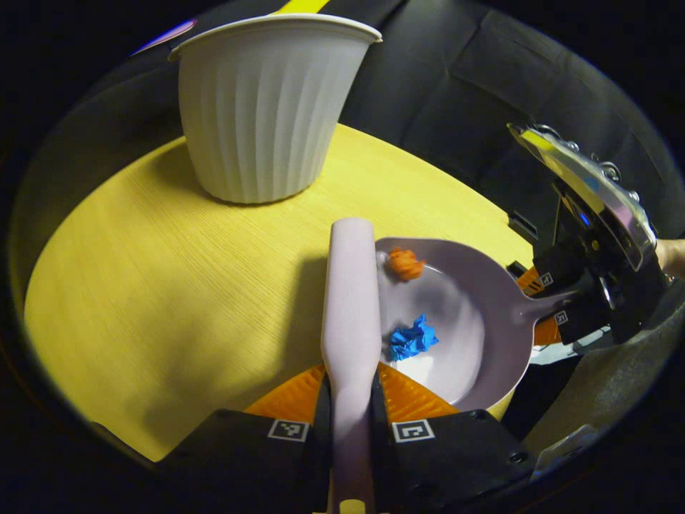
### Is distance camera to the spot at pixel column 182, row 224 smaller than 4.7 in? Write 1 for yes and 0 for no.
0

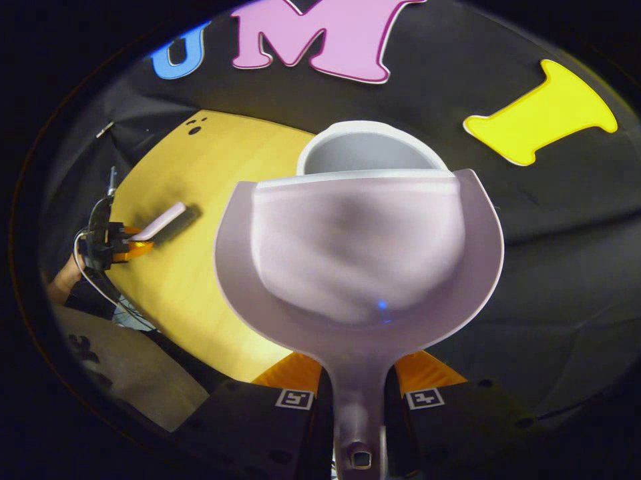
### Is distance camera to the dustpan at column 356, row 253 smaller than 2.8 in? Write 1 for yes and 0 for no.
0

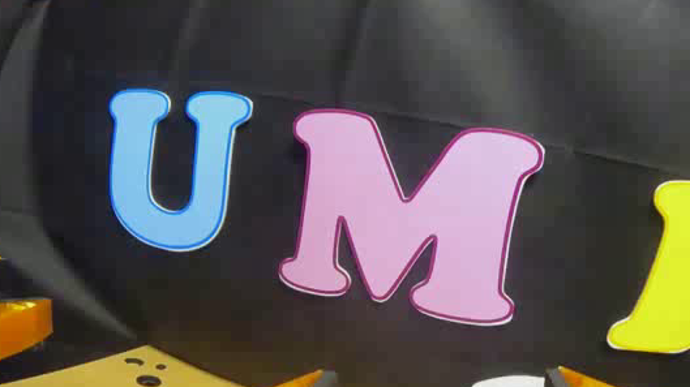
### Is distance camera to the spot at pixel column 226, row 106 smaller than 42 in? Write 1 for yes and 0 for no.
1

